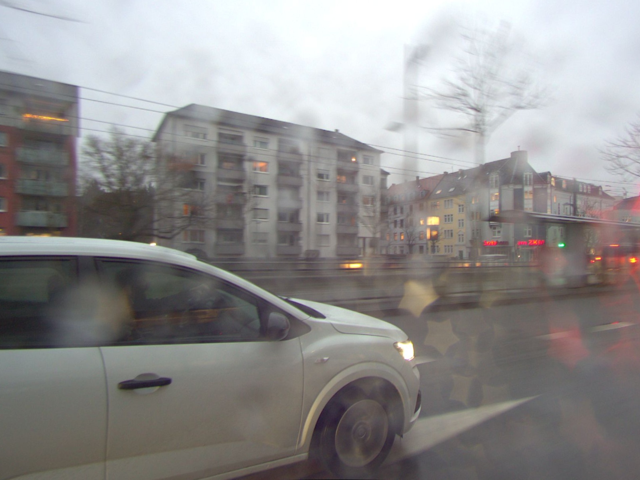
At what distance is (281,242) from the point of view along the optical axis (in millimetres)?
46277

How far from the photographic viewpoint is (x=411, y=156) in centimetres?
1039

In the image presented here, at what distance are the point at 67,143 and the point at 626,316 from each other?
4200 centimetres

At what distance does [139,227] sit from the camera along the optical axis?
37.7 meters

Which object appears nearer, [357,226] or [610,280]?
[610,280]

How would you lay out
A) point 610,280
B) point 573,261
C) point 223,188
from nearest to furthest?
point 573,261 → point 610,280 → point 223,188

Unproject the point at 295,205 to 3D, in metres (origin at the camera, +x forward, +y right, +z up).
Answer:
(48.36, -3.02, 4.12)

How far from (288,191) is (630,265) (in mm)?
36947

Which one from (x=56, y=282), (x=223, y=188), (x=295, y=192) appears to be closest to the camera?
(x=56, y=282)

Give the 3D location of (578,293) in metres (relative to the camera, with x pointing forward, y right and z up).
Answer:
(12.60, 8.54, -1.69)

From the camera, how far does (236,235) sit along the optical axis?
149ft

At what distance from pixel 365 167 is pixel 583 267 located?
40.0 metres

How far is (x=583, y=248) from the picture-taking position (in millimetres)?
14161

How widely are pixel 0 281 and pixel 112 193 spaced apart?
33.8 metres

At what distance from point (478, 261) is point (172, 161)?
108ft

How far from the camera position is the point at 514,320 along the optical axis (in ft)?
25.2

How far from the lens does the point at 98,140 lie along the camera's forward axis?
126ft

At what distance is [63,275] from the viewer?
197 cm

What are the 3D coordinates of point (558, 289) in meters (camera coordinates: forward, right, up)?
(12.37, 7.72, -1.55)

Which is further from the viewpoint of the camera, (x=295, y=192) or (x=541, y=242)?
(x=295, y=192)

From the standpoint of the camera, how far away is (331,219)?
165ft

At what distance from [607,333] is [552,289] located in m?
6.19

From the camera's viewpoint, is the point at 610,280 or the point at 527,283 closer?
the point at 527,283
